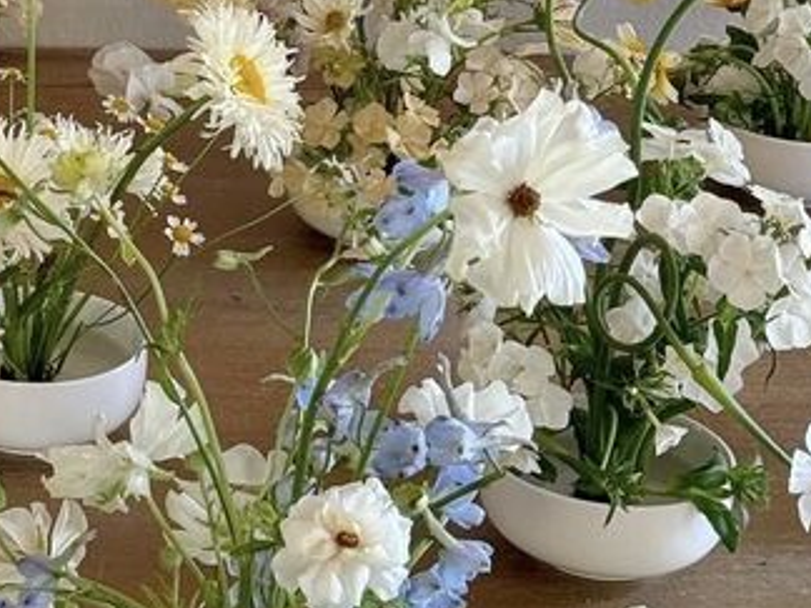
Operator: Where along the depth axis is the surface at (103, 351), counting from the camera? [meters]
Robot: around 1.804 m
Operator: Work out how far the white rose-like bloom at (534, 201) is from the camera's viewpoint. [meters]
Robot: around 1.385 m
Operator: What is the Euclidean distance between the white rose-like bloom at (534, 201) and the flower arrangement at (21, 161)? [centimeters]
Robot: around 28.7 cm
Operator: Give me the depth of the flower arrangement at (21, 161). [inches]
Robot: around 62.8 in
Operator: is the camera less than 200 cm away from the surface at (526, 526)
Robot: yes
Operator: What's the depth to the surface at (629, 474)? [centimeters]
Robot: around 164.4 cm
